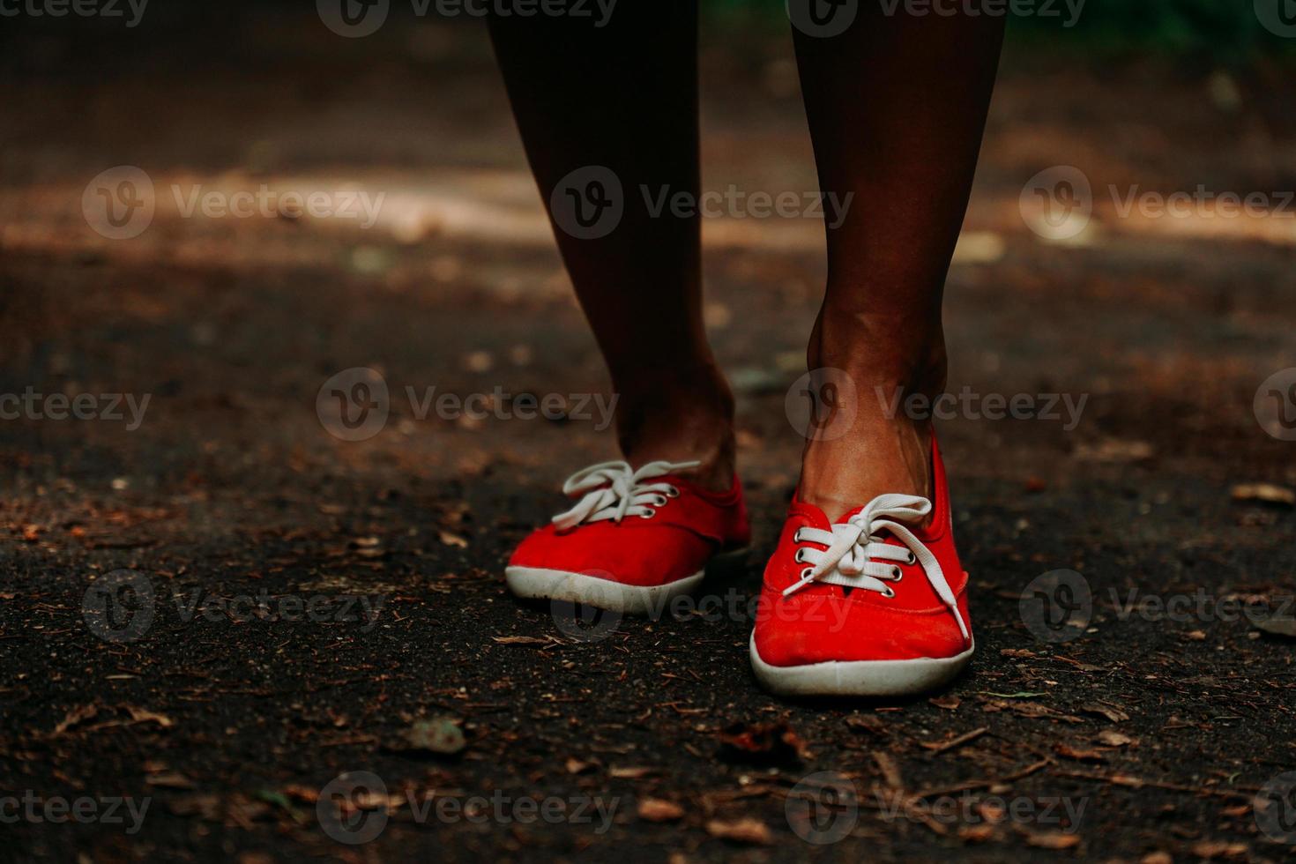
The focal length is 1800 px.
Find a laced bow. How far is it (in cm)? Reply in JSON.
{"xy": [871, 551], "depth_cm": 80.8}
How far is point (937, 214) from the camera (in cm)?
80.6
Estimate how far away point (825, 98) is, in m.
0.805
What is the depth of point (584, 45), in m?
0.864
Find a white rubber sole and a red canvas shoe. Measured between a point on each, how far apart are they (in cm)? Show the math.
White rubber sole: pixel (860, 675), depth ≈ 77.3 cm
Red canvas shoe: pixel (865, 600), depth ≈ 79.8 cm
Gap in the image plane ≈ 3.0 cm
Depth gap = 79.8 − 77.3 = 2.5 cm
Distance = √(gap in the image plane² + depth gap²) = √(3.0² + 2.5²) = 3.9 cm
